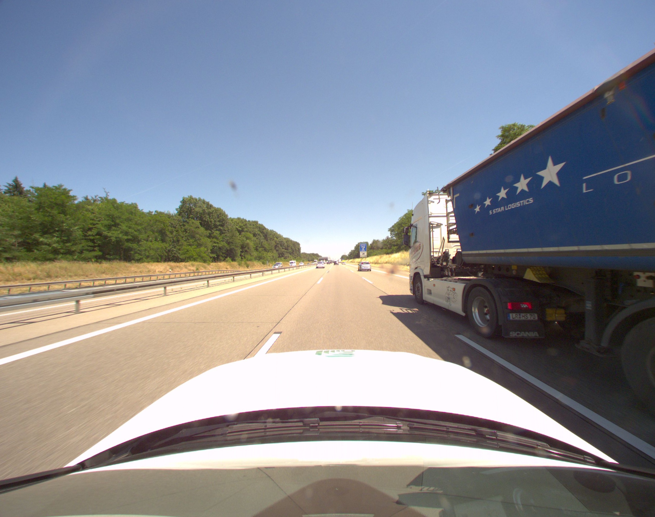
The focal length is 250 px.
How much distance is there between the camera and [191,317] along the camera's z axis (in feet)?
22.4

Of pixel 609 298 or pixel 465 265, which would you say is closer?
pixel 609 298

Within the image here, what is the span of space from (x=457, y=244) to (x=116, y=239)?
166 feet

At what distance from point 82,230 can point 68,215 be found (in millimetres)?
5304

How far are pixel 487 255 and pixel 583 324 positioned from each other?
1756 mm

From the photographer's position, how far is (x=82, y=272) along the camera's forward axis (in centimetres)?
2847

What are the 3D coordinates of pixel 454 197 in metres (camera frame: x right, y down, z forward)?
(3.51, -1.68, 7.01)

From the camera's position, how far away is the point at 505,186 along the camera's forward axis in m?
4.13

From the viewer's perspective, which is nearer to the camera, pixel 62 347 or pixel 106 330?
pixel 62 347

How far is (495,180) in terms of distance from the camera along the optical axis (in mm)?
4351

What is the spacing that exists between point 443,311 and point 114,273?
40.4 metres

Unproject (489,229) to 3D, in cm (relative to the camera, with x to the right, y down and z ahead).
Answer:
(316, -54, 494)

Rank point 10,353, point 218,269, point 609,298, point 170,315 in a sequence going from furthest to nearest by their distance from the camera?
point 218,269 → point 170,315 → point 10,353 → point 609,298

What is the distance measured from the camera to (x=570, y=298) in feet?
11.4

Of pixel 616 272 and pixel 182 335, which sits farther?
pixel 182 335

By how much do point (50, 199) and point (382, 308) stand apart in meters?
51.9

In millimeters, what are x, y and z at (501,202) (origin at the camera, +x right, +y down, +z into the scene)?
(2912, -926, 4219)

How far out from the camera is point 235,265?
235ft

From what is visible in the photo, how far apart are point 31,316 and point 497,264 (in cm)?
1307

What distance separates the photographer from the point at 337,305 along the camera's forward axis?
839cm

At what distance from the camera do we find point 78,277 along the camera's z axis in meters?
27.7

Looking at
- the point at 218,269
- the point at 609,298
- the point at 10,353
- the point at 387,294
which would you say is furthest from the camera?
the point at 218,269

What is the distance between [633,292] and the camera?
9.34ft
